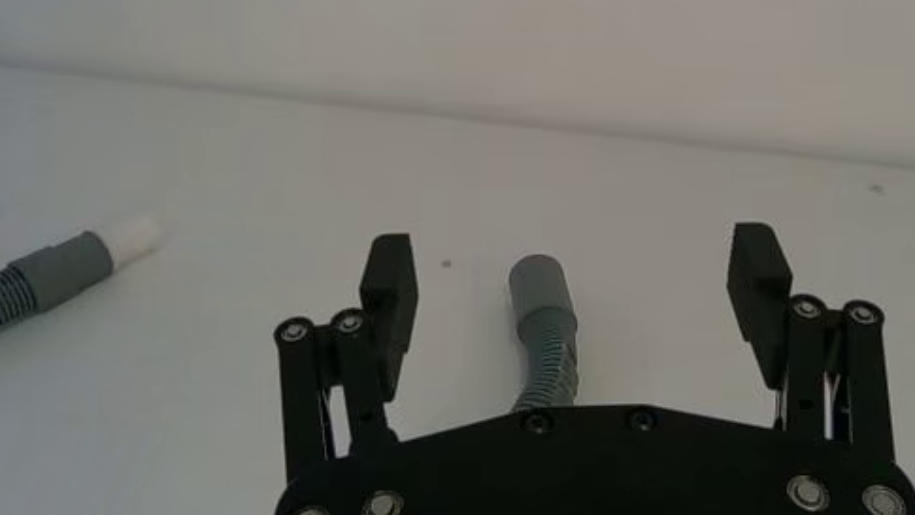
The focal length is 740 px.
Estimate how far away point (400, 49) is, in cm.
49.9
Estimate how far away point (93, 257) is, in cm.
35.4
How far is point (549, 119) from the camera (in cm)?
50.7
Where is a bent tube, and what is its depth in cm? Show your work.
Pixel: (546, 317)
Endpoints: (516, 333), (576, 330)
Size in the image = √((576 - 516)² + (333 - 330)²) = 60 px
True size ≈ 2.6 cm
Depth = focal length · true size / size in the image = 740 · 2.6 / 60 = 32.1 cm
